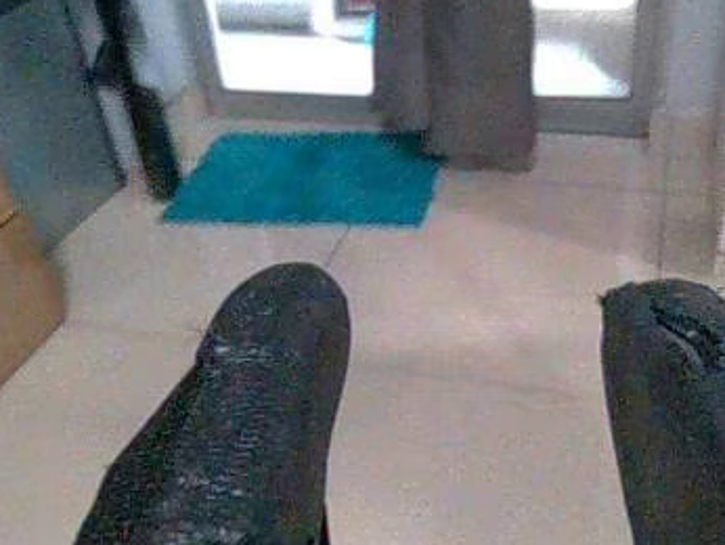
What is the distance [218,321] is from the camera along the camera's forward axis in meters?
0.094

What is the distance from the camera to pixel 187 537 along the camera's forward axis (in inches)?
2.36

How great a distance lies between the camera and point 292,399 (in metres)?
0.070

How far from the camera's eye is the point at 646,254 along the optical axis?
1.355m

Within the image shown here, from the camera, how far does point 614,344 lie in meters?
0.087

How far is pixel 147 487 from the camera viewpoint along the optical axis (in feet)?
0.203

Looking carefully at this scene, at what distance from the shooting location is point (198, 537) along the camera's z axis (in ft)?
0.197
